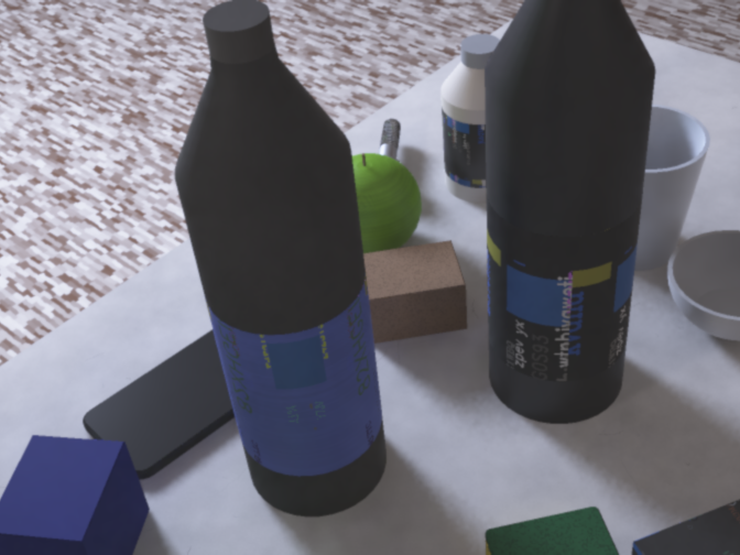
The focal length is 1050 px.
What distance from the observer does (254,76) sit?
0.47m

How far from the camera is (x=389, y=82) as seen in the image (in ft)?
8.21

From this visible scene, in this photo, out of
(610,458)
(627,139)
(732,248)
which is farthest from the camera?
(732,248)

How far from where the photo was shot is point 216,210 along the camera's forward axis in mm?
487

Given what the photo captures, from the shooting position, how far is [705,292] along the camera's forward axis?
748 millimetres

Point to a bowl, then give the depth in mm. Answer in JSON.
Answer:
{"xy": [739, 283], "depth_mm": 748}

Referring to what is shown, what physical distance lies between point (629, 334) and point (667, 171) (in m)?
0.12

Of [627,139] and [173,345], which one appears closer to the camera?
[627,139]

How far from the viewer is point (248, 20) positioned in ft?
1.51

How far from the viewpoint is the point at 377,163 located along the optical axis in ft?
2.56

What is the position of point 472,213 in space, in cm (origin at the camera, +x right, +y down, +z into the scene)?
(8.3, -5.2, 84.5)

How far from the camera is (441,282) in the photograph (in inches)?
28.43

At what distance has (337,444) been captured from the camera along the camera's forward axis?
599 millimetres

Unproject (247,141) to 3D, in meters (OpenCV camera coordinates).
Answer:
(-0.056, -0.062, 0.475)

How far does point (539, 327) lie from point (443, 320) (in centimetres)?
12.4

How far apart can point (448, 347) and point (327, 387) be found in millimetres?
185

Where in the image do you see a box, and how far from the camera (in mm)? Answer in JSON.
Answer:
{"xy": [415, 292], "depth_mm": 717}

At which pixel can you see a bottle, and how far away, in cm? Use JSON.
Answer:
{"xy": [282, 271], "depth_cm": 50.7}

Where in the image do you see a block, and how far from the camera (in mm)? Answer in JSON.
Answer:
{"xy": [69, 500], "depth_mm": 578}

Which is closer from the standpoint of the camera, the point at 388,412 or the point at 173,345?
the point at 388,412

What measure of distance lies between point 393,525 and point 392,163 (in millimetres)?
282
